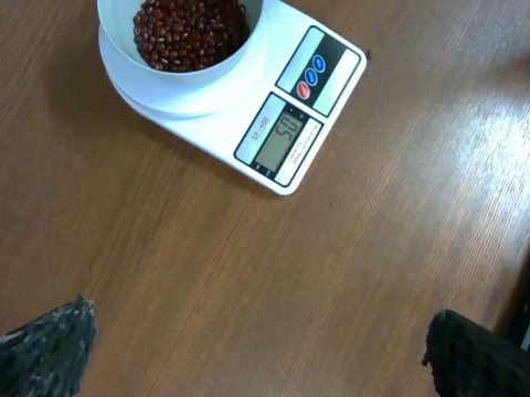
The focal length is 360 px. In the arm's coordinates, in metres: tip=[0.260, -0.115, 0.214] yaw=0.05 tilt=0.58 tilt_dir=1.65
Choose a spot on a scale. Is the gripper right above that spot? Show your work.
Scale: pixel (257, 116)
Going straight down, the gripper lands at: (269, 269)
Gap right in the image ≈ -0.011 m
Gap up in the image ≈ 0.133 m
Image right, in the arm's axes = (cos(yaw), sin(yaw)) = (cos(0.05), sin(0.05)) = (0.999, 0.050)
Image up, in the arm's axes = (-sin(yaw), cos(yaw)) = (-0.050, 0.999)
Move = gap right · image right + gap up · image up = -0.011 · (0.999, 0.050) + 0.133 · (-0.050, 0.999) = (-0.018, 0.132) m
Target = tip + move = (0.260, -0.115) + (-0.018, 0.132) = (0.242, 0.017) m
Length of the move = √((-0.018)² + 0.132²) = 0.133 m
Lined up (within 0.02 m)? 0.133 ≥ 0.02, so no
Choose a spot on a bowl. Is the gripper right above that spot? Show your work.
Bowl: pixel (109, 20)
Going straight down, the gripper lands at: (269, 269)
Gap right in the image ≈ -0.118 m
Gap up in the image ≈ 0.183 m
Image right, in the arm's axes = (cos(yaw), sin(yaw)) = (cos(0.05), sin(0.05)) = (0.999, 0.050)
Image up, in the arm's axes = (-sin(yaw), cos(yaw)) = (-0.050, 0.999)
Move = gap right · image right + gap up · image up = -0.118 · (0.999, 0.050) + 0.183 · (-0.050, 0.999) = (-0.127, 0.177) m
Target = tip + move = (0.260, -0.115) + (-0.127, 0.177) = (0.133, 0.062) m
Length of the move = √((-0.127)² + 0.177²) = 0.218 m
Lined up (within 0.02 m)? 0.218 ≥ 0.02, so no
